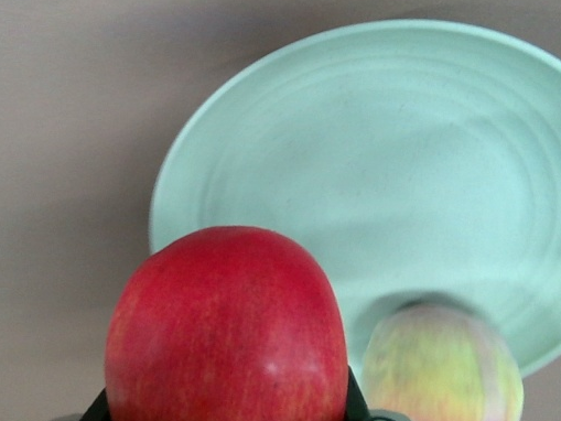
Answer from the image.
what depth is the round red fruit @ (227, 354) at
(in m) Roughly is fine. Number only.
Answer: 0.10
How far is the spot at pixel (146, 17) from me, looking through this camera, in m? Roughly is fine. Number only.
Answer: 0.19
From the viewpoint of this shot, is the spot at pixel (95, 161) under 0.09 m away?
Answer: no
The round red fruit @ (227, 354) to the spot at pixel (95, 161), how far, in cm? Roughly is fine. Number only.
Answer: 16
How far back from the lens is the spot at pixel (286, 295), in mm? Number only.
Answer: 109
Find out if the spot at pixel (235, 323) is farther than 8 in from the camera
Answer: no
